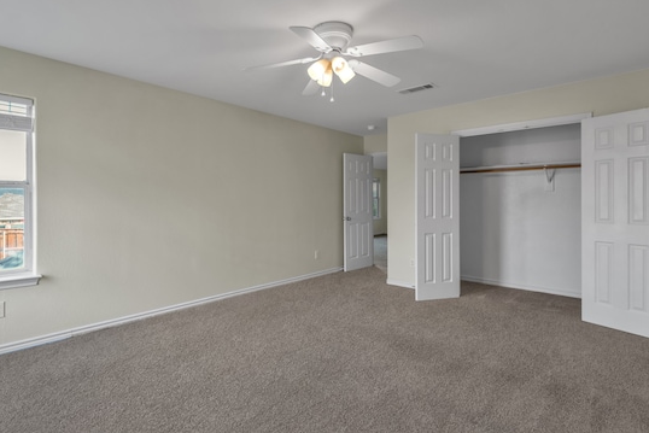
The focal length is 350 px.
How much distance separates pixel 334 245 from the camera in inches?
233

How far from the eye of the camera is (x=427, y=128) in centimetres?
481

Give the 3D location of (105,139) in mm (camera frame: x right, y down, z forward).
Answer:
(-2061, -724, 3201)

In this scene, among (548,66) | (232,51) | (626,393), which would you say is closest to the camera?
(626,393)

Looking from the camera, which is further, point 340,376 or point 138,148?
point 138,148

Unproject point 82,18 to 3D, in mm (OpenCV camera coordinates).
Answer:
(-1610, -1313, 2267)

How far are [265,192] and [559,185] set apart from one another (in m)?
3.74

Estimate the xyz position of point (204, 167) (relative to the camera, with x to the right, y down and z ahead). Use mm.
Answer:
(-1404, -573, 4031)

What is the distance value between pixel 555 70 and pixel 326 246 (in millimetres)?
3649

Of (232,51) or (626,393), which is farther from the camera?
(232,51)

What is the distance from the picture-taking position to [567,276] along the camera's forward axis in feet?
15.0

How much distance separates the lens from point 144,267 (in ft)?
11.5

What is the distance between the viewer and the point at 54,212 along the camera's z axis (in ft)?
9.52

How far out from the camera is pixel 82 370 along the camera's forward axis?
240 cm

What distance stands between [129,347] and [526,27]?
12.7 feet

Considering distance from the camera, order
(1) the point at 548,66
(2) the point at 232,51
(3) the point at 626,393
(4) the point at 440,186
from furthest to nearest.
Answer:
(4) the point at 440,186 > (1) the point at 548,66 > (2) the point at 232,51 > (3) the point at 626,393

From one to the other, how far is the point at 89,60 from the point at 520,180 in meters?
5.12

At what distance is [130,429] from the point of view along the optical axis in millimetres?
1793

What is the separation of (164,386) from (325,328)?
1.52 m

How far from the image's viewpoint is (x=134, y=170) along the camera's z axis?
341 centimetres

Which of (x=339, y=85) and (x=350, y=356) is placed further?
(x=339, y=85)

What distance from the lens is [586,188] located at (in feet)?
11.7

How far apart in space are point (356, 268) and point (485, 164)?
257 cm
